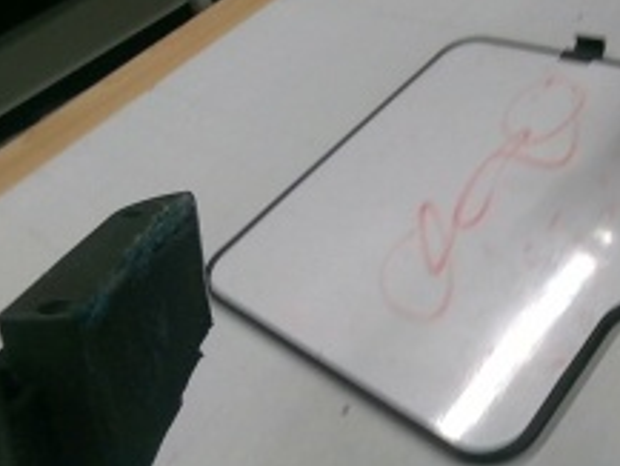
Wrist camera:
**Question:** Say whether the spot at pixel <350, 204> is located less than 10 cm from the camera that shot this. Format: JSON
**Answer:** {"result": false}

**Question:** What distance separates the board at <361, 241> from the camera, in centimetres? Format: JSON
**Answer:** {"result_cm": 25.8}

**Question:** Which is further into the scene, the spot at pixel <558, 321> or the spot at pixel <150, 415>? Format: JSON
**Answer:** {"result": "spot at pixel <558, 321>"}

